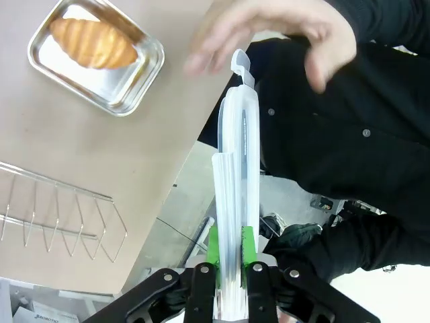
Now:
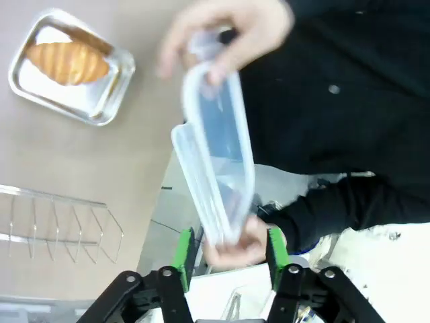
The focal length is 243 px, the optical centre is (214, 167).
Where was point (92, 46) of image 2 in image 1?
[121, 30]
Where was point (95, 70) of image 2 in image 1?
[122, 57]
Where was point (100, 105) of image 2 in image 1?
[121, 94]
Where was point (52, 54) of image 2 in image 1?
[78, 31]
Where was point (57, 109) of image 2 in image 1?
[75, 91]
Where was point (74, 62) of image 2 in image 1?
[100, 43]
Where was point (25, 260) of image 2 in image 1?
[19, 244]
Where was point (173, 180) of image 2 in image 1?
[180, 178]
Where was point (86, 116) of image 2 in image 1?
[105, 103]
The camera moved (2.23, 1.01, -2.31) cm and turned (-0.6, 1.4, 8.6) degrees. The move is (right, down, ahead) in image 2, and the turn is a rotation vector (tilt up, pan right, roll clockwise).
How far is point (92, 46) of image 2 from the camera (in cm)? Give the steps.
In image 1: (121, 30)
Lens distortion: too large to triangulate
Estimated depth ≈ 32.5 cm
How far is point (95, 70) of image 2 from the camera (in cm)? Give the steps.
In image 1: (122, 57)
Lens distortion: too large to triangulate
Estimated depth ≈ 33.3 cm
